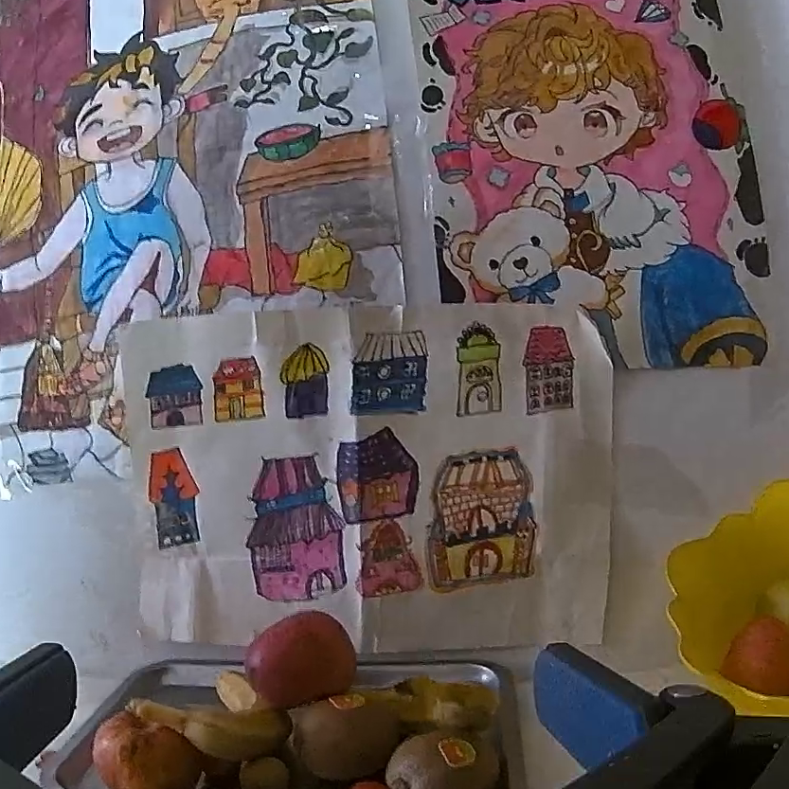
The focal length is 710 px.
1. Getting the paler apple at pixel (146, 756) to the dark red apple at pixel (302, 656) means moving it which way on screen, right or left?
right
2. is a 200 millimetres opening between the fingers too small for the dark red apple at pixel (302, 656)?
no
